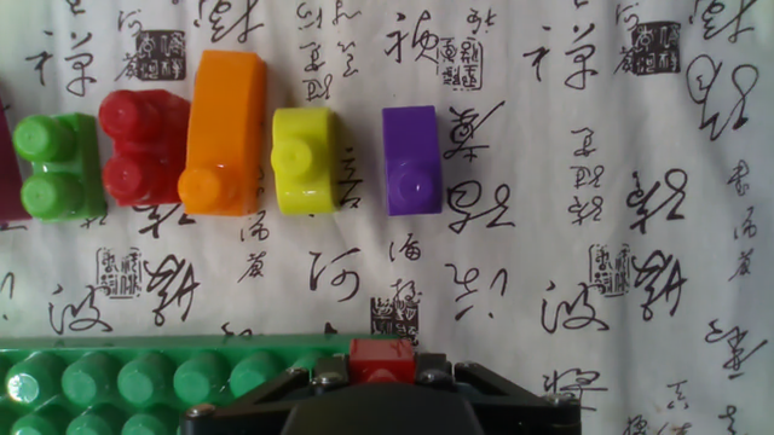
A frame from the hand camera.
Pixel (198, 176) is 5.4 cm above the tabletop.
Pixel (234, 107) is 3.1 cm above the tabletop.
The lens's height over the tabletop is 33.4 cm.
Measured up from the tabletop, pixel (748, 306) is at 0.0 cm.
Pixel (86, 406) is 2.8 cm above the tabletop.
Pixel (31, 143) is 3.6 cm above the tabletop.
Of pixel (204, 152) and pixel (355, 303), pixel (355, 303) is lower.
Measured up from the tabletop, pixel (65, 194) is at 3.2 cm.
